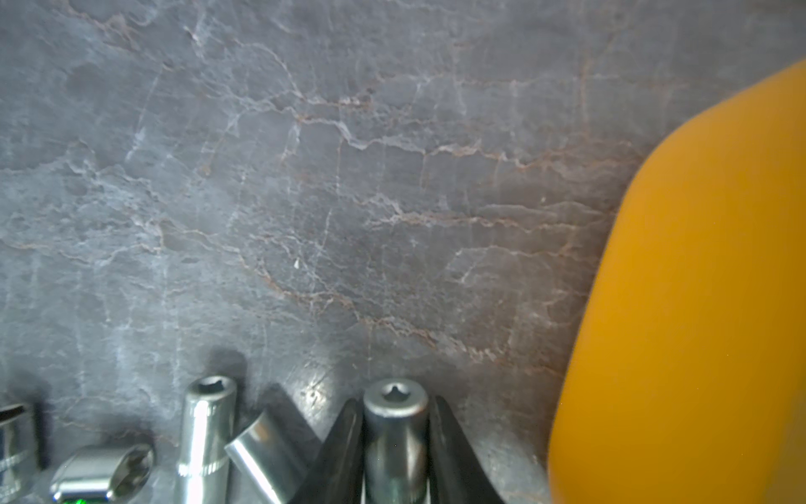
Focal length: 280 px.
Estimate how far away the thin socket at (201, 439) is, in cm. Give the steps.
Physical span: about 1.4 cm
Endpoints: (180, 438), (226, 442)
Span in pixels = sqrt((226 - 180)^2 + (442 - 438)^2) = 46 px
Distance = focal length * physical span / span in pixels = 280 * 1.4 / 46 = 8.5 cm
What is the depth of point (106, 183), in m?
0.099
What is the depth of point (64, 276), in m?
0.101
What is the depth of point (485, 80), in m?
0.092
